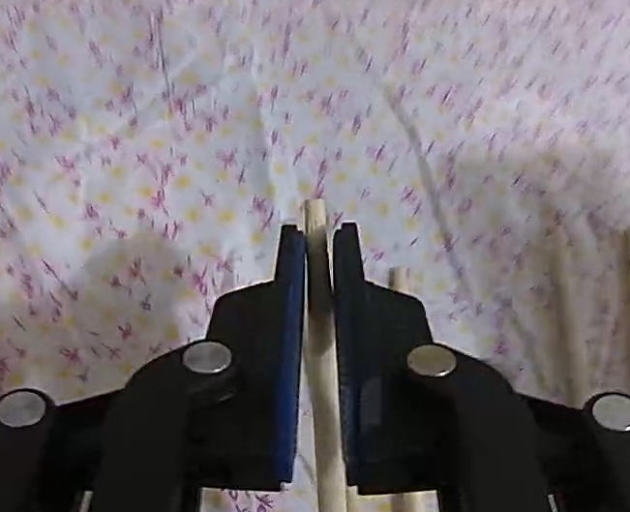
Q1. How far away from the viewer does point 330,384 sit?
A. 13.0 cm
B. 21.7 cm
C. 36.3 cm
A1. A

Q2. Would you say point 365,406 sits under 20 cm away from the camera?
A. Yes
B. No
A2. A

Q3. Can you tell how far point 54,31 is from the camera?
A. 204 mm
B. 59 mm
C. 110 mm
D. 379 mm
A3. A

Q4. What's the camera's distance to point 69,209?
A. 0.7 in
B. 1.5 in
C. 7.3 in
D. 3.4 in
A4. C

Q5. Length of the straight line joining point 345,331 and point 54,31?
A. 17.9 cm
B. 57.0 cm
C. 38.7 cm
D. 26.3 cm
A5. A

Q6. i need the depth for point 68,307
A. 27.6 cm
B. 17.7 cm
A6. B

